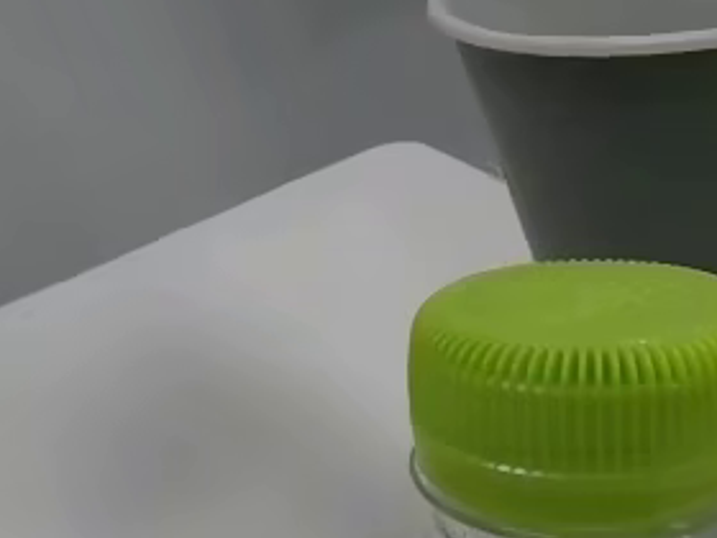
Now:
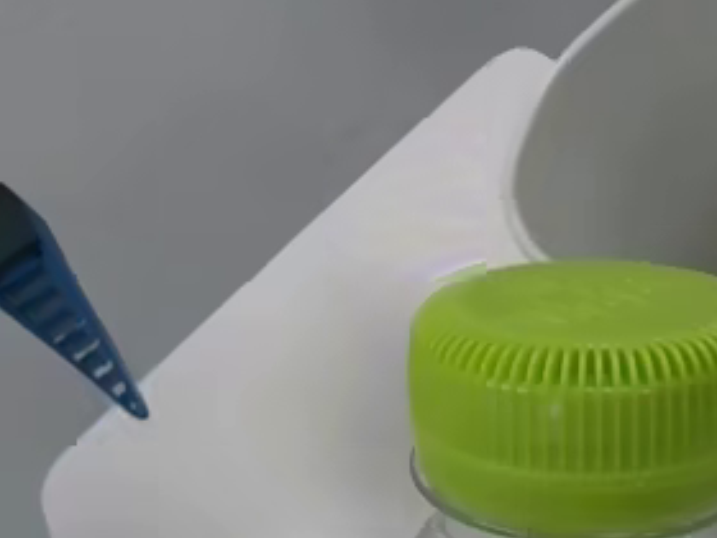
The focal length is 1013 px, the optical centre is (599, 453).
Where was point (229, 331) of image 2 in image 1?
out of view
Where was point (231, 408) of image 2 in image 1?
out of view
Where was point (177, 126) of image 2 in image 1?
out of view
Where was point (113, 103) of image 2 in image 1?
out of view
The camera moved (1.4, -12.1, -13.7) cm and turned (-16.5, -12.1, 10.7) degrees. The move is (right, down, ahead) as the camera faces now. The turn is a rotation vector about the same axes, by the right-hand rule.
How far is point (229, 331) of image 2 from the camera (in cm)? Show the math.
In image 1: out of view, so can't triangulate
Depth ≈ 89.2 cm
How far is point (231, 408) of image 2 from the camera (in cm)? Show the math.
In image 1: out of view, so can't triangulate
Depth ≈ 83.0 cm
